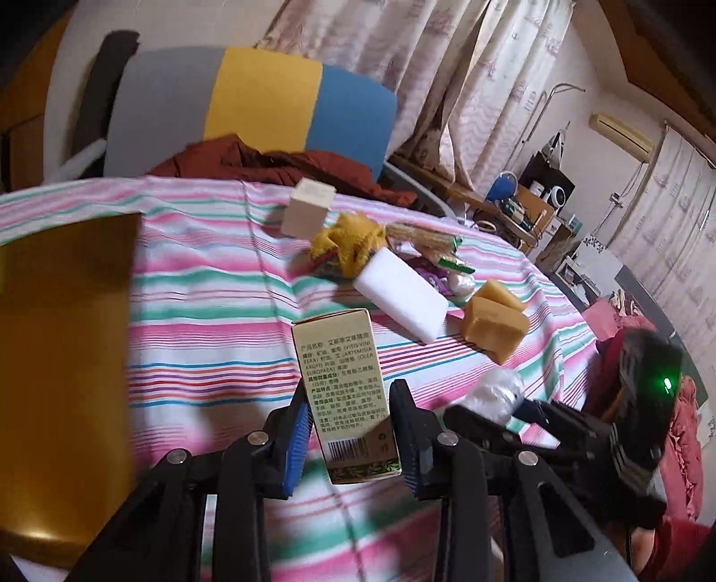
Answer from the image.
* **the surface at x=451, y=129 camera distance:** 44 inches.
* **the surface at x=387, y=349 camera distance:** 10 inches.
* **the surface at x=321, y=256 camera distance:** 11 inches.
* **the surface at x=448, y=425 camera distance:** 7 inches.
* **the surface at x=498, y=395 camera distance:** 7 inches.
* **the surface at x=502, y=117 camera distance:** 47 inches.
